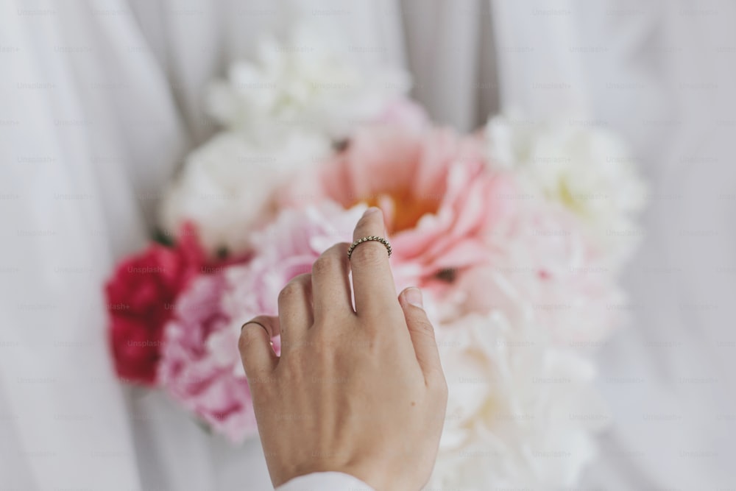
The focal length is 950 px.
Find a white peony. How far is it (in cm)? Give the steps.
Location: (302, 90)
Edge pixels: (207, 98), (408, 83)
Apparent size = sqrt((408 - 207)^2 + (98 - 83)^2) = 202 px
Actual size ≈ 12.5 cm
Depth = focal length * actual size / apparent size = 950 * 12.5 / 202 = 58.8 cm
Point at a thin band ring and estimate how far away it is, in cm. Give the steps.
Location: (369, 240)
Edge pixels: (347, 248), (388, 242)
Apparent size = sqrt((388 - 347)^2 + (248 - 242)^2) = 41 px
Actual size ≈ 1.9 cm
Depth = focal length * actual size / apparent size = 950 * 1.9 / 41 = 44.0 cm
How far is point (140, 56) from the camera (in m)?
0.57
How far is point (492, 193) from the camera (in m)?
0.53
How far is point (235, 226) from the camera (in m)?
0.56
